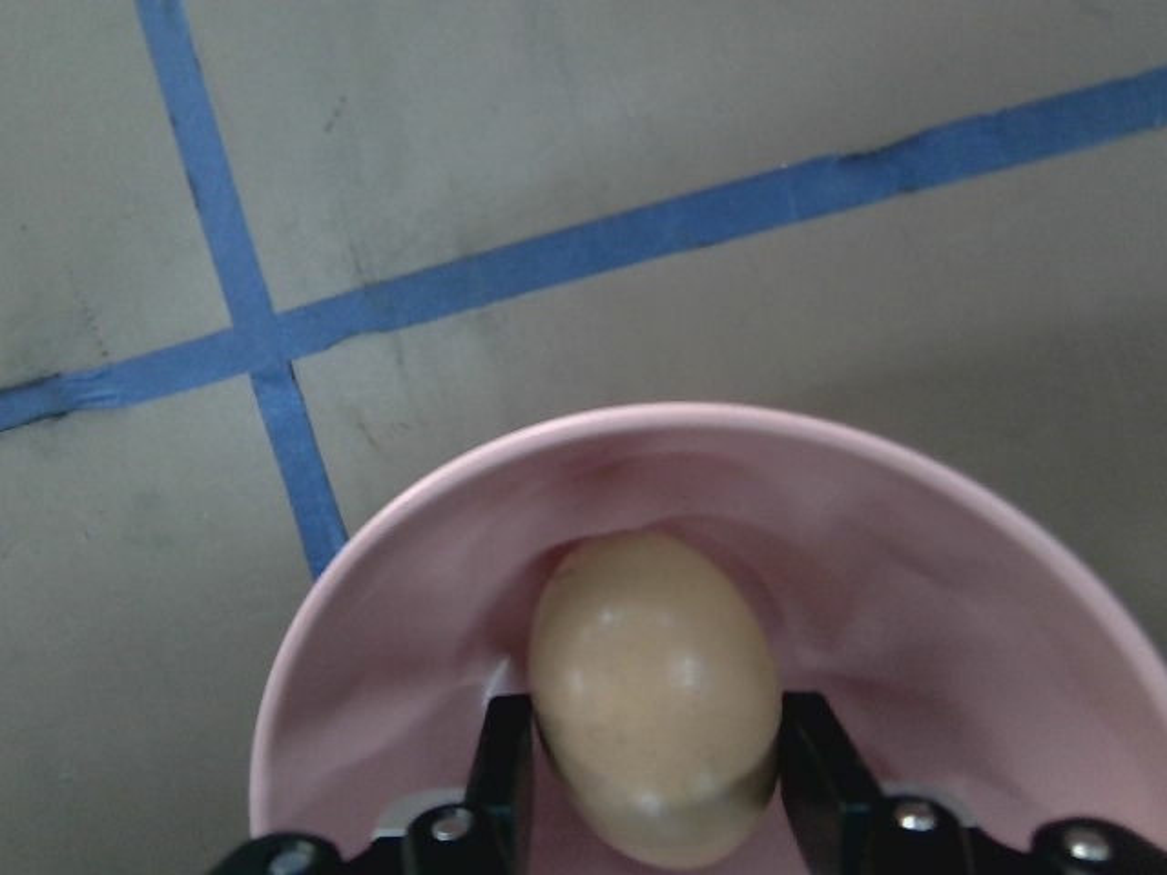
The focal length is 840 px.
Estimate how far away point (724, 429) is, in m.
0.107
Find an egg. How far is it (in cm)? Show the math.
Location: (650, 660)
Opposite edges: (536, 717), (780, 683)
Apparent size = √((780 − 536)² + (717 − 683)²) = 246 px
Real size ≈ 4.2 cm
Distance = focal length × real size / apparent size = 840 × 4.2 / 246 = 14.3 cm
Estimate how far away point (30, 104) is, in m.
0.180
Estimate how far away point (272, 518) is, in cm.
18.4
